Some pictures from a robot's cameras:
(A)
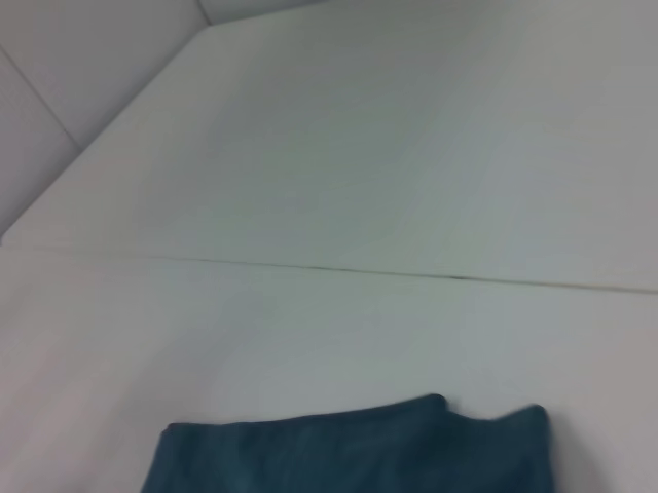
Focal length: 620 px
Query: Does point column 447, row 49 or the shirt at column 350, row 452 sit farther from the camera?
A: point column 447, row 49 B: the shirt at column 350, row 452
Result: A
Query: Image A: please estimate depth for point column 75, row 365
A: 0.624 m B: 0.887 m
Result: A
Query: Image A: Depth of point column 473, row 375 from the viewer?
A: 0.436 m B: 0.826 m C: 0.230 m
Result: A
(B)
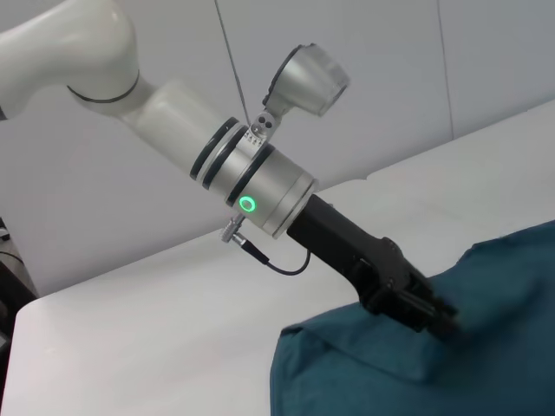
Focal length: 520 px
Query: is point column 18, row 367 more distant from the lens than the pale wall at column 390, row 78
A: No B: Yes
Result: A
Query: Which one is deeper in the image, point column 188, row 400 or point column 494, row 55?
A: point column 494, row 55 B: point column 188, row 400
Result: A
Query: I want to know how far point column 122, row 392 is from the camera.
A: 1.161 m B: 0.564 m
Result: B
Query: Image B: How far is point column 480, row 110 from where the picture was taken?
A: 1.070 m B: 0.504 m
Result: A
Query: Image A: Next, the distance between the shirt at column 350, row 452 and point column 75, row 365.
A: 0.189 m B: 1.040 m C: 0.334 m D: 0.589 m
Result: C
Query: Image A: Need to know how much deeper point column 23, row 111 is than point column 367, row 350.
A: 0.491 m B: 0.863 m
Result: A
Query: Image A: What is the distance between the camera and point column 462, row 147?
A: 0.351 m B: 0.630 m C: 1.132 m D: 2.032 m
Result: B
